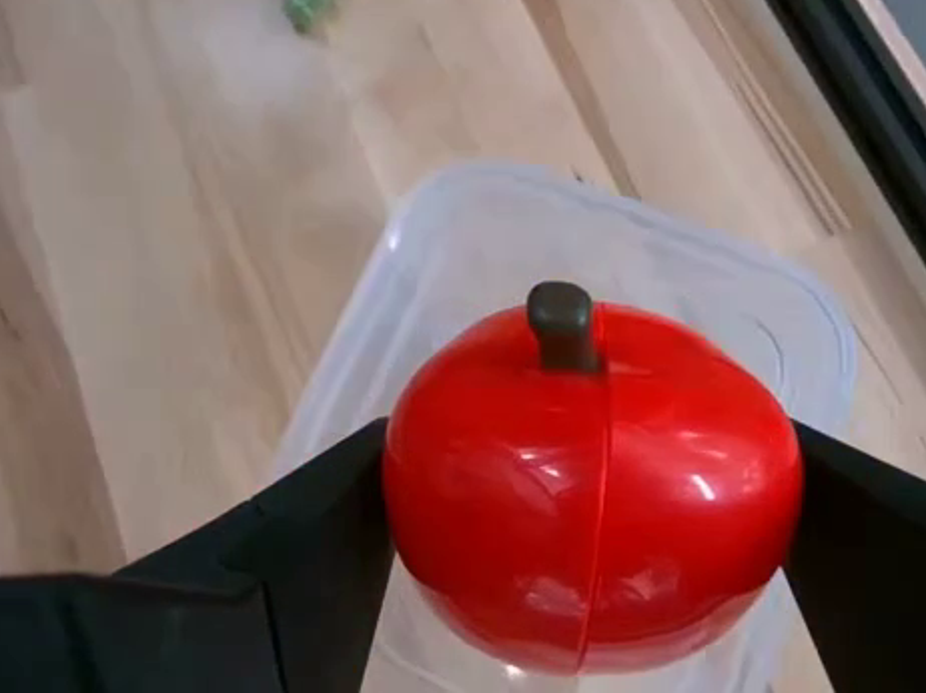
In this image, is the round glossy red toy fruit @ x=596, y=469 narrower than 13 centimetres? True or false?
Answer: True.
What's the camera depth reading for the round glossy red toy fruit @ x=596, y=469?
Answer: 7.6 centimetres.
